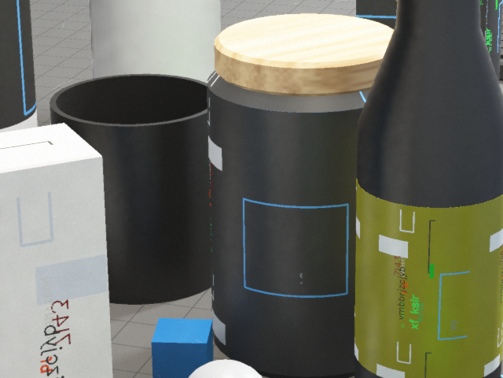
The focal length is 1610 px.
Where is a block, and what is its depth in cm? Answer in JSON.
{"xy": [181, 346], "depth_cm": 70.5}
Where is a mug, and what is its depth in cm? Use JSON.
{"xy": [148, 179], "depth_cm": 77.6}
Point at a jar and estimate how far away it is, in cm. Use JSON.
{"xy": [288, 189], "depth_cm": 68.2}
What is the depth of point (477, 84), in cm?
60.0
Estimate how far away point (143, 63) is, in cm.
91.7
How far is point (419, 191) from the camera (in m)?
0.603
